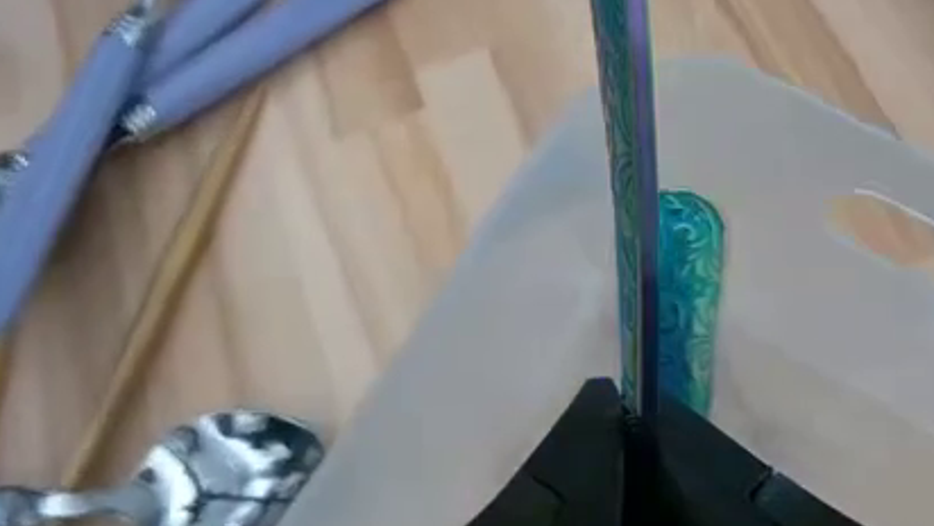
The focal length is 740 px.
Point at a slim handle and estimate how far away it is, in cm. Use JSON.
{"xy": [7, 257], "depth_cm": 17.5}
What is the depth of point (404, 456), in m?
0.178
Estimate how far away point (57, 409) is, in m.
0.186
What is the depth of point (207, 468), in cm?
16.5
